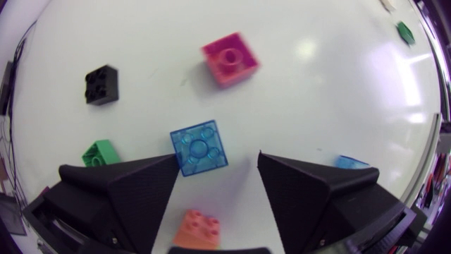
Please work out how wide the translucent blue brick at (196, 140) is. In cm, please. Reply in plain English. Close to 3.1 cm.
